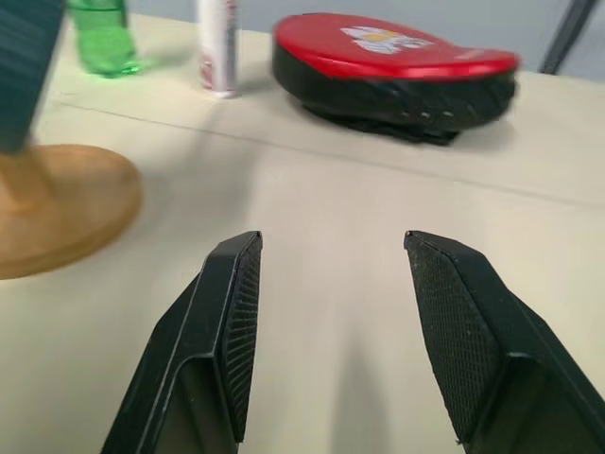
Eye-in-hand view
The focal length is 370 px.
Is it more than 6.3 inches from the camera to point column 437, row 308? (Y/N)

N

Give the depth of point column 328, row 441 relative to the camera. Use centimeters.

Around 14.7 centimeters

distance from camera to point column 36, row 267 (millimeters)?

Around 209 millimeters

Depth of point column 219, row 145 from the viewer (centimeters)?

Around 33.2 centimeters

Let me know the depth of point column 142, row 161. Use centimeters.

Around 30.0 centimeters

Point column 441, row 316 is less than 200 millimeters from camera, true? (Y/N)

Y

